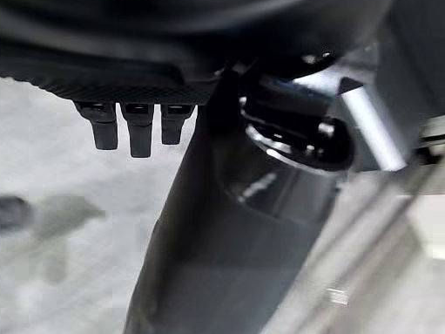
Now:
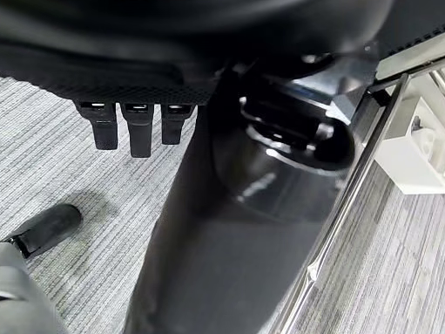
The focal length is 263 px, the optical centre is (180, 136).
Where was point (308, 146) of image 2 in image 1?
on the gripper
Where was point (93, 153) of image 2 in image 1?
hidden
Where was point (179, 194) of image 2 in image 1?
on the gripper
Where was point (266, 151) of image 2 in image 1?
moved
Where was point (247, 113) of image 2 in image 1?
on the gripper
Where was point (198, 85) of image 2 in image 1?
on the gripper
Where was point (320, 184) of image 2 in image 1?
on the gripper
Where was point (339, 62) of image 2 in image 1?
on the gripper
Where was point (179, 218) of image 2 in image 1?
on the gripper
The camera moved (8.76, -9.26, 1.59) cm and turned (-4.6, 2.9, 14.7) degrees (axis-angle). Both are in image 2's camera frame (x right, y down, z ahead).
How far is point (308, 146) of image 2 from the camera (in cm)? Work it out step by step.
In image 1: it moves with the camera, so can't triangulate
Depth ≈ 6.5 cm
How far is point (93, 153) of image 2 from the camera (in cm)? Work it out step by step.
In image 1: hidden, so can't triangulate
Depth ≈ 61.0 cm
